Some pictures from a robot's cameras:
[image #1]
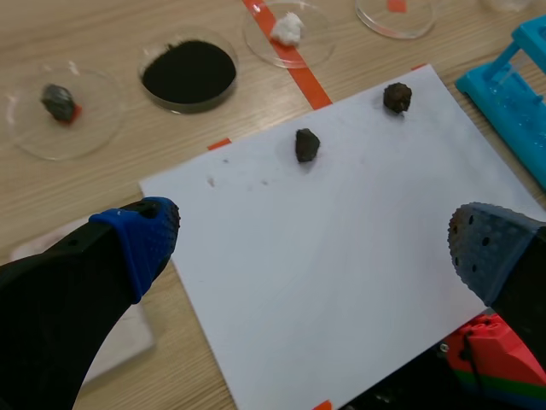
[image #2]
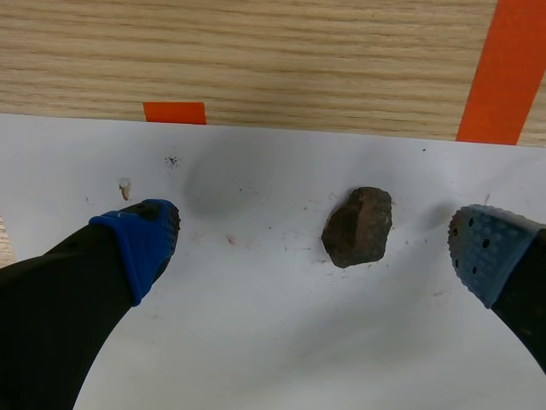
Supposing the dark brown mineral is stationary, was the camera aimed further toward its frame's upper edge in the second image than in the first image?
yes
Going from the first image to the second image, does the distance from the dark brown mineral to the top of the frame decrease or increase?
increase
